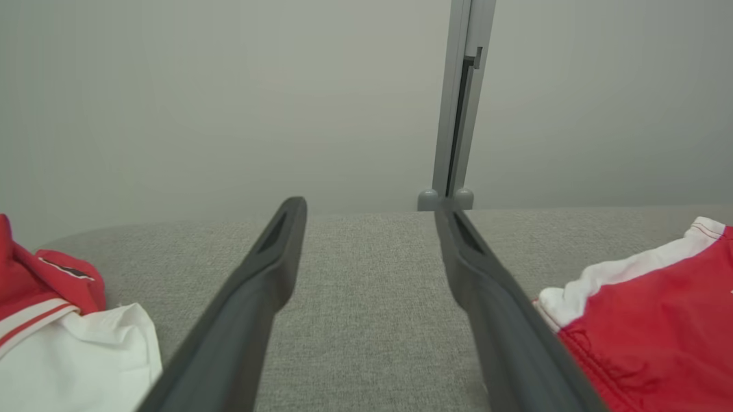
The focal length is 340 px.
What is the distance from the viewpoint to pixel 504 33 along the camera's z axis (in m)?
0.503

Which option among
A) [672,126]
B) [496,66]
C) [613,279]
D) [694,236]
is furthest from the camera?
[672,126]

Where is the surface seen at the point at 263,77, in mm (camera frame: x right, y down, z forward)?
(-166, -206, 530)

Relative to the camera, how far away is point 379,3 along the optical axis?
0.476 metres

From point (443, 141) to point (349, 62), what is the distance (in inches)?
8.51

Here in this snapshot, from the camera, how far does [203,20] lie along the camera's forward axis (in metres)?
0.483

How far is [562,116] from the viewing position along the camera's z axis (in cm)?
57.6

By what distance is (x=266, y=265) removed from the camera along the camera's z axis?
7.7 cm

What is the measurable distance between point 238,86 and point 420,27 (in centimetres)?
30.4

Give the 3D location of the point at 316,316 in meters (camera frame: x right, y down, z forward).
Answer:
(-0.034, 0.076, 0.238)

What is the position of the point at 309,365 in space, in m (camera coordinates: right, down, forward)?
(-0.034, 0.095, 0.206)

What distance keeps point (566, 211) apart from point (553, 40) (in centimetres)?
31.3

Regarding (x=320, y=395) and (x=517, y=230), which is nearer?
(x=320, y=395)

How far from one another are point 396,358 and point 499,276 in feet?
0.503

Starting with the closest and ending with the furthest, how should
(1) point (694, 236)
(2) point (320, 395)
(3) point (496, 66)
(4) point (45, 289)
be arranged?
(2) point (320, 395) → (4) point (45, 289) → (1) point (694, 236) → (3) point (496, 66)

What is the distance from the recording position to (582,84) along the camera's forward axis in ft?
1.788

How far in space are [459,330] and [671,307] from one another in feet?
0.496

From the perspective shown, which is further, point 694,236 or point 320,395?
point 694,236

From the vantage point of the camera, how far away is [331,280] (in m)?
0.269

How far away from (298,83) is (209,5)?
0.542ft

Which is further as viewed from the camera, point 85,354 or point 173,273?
point 173,273

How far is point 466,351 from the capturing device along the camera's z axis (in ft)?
0.684

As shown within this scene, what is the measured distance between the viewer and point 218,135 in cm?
58.0
